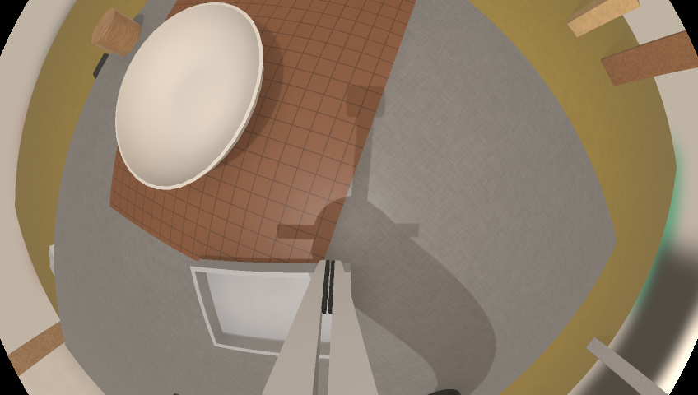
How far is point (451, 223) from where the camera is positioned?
0.739 feet

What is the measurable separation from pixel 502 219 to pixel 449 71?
173mm

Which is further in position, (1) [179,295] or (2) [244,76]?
(1) [179,295]

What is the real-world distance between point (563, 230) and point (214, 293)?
0.463 meters

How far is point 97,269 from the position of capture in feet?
0.750

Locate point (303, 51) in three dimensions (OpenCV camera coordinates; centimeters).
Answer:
(-4.6, -14.7, 20.1)

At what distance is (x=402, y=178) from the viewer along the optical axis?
0.219 m

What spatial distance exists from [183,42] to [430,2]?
28.5 centimetres

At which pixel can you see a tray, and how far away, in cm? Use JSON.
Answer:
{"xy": [255, 303], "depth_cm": 22.6}

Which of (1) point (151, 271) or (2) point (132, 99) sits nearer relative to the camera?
(2) point (132, 99)

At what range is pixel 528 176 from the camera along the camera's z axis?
0.221 metres

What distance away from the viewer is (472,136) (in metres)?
0.215

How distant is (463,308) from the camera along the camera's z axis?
0.779 ft

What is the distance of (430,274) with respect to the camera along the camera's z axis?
0.758ft

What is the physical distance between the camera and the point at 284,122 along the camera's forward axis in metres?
0.209

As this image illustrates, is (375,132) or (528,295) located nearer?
(375,132)

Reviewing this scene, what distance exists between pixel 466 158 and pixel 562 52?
1.854 metres

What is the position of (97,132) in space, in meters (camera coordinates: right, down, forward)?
(-0.396, -0.103, 0.204)

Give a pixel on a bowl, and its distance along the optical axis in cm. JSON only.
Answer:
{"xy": [188, 95], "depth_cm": 19.9}
